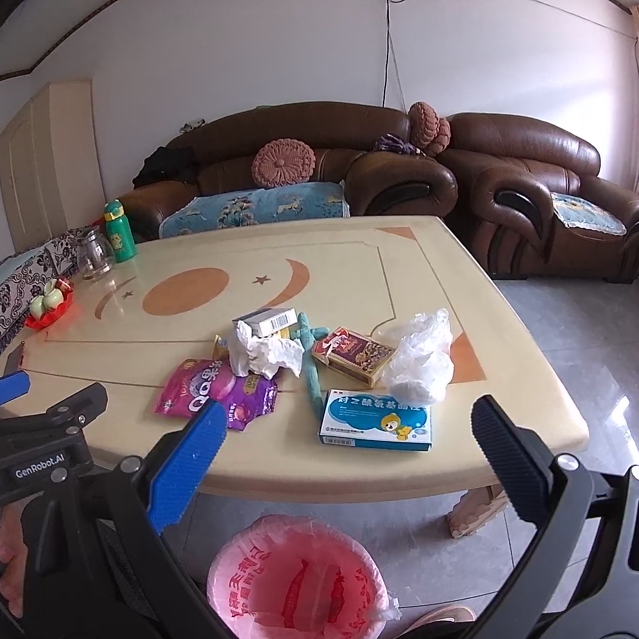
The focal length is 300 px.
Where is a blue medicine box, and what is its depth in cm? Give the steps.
Position in the image: (376, 420)
Endpoints: (321, 416), (432, 427)
Size in the image = √((432 - 321)² + (427 - 416)²) = 112 px
True size ≈ 11.3 cm
Distance = focal length · true size / size in the image = 300 · 11.3 / 112 = 30.3 cm
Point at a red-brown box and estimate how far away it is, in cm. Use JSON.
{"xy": [354, 354], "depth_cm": 37.6}
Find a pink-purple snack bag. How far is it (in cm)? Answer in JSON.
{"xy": [214, 388], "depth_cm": 33.1}
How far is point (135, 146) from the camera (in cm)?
169.5
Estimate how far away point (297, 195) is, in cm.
129.3
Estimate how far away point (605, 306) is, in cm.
123.9
